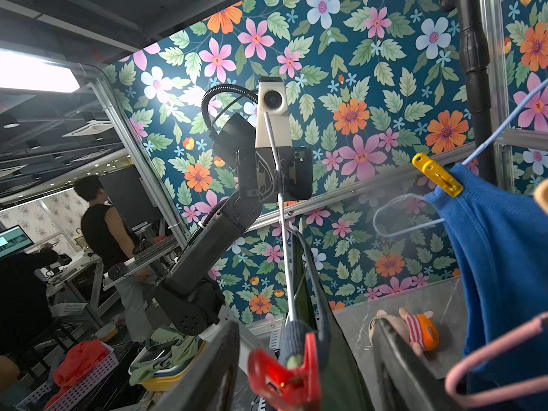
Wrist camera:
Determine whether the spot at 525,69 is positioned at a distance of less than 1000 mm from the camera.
yes

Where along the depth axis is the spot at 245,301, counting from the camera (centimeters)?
~92.9 cm

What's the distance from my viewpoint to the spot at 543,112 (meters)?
~0.442 m

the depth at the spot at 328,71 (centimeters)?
~60.9 cm

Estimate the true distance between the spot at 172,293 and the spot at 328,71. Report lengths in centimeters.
~62.0 cm

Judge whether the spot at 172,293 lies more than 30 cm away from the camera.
yes

